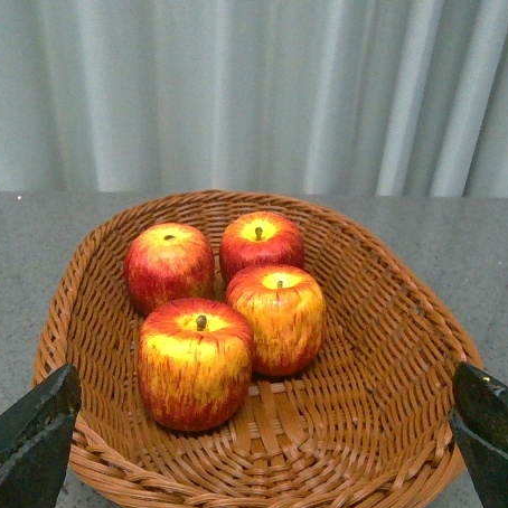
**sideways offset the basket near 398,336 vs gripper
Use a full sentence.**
Seen from the wrist camera, the basket near 398,336 is offset from the fingertips by 108 mm right.

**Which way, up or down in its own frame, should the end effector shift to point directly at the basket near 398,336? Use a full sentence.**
To aim directly at the basket near 398,336, the end effector must shift, in its own frame, down.

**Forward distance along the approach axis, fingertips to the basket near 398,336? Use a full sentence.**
Counting only the direction the gripper points, the basket near 398,336 is ahead of the jaw tips by 152 mm.

